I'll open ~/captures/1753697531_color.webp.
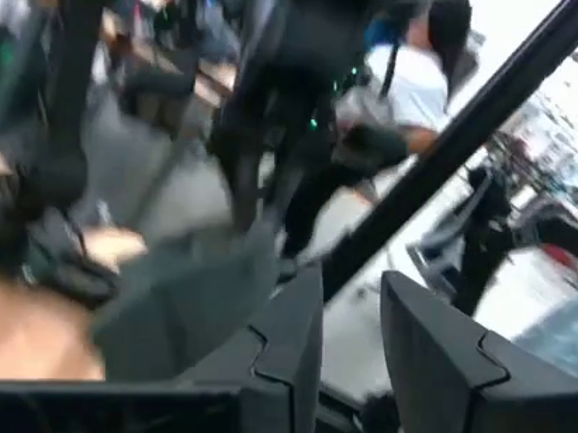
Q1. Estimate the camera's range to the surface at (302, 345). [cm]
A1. Approximately 6.8 cm

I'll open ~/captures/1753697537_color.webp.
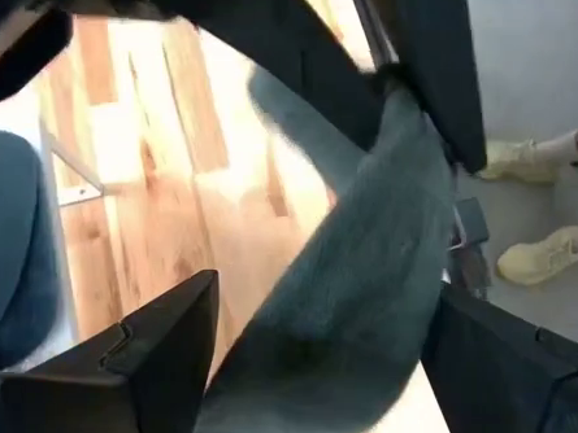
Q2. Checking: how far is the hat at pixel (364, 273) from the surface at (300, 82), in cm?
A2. Approximately 3.6 cm

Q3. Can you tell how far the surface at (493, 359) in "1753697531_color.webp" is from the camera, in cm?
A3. Approximately 6.3 cm

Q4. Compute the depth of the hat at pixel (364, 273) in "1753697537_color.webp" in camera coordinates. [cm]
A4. Approximately 7.8 cm

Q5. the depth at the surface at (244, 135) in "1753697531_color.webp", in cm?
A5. Approximately 28.3 cm

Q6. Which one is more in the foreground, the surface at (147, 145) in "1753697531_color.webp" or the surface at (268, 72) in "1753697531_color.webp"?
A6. The surface at (268, 72) in "1753697531_color.webp"

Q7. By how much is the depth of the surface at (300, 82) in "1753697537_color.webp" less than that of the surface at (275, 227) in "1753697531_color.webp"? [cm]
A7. 20.8 cm

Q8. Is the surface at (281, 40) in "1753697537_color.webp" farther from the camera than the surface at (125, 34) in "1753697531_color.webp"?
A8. No

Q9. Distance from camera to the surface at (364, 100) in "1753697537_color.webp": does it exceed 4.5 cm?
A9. Yes

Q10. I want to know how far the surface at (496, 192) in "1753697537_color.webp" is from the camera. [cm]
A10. Approximately 139.5 cm

